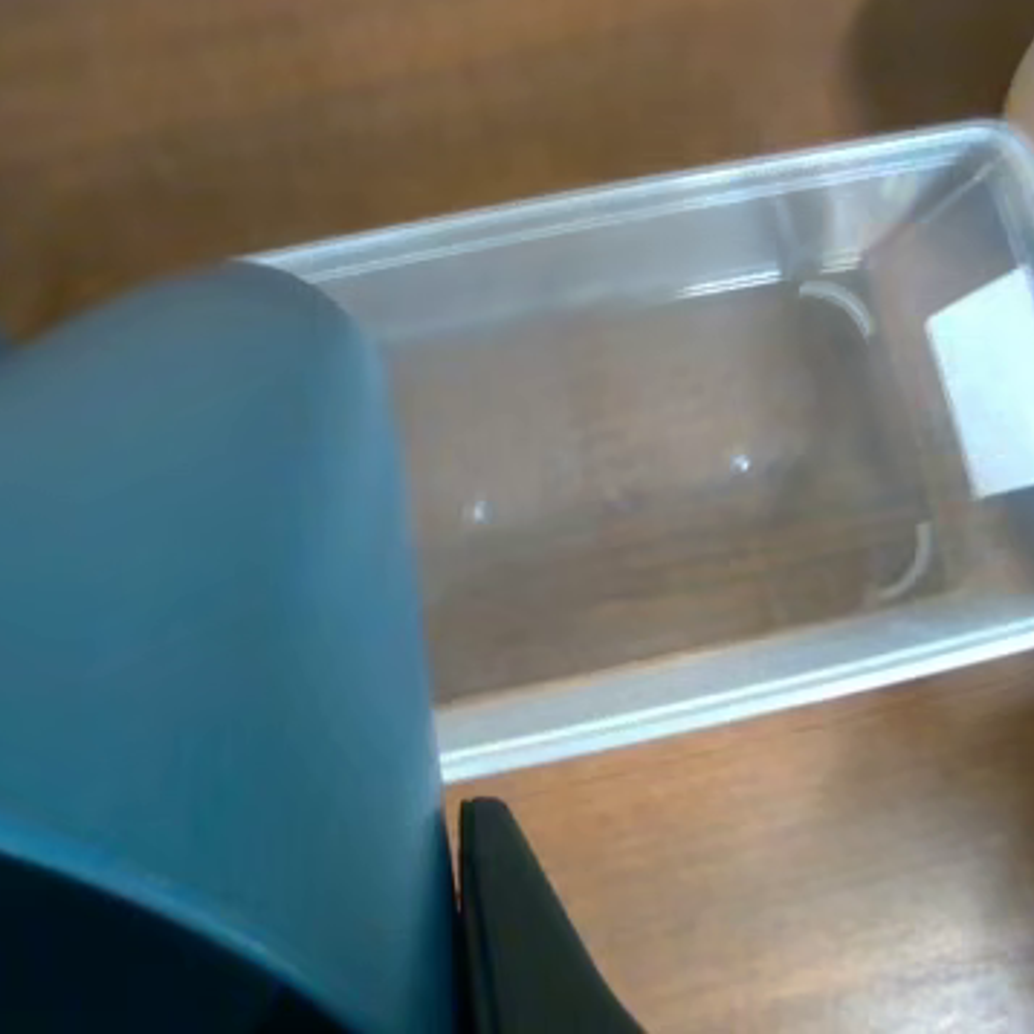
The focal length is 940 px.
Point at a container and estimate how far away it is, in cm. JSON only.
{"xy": [763, 412], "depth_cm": 42.8}
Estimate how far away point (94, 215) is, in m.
0.430
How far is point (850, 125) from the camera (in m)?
0.451
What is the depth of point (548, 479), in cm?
42.1
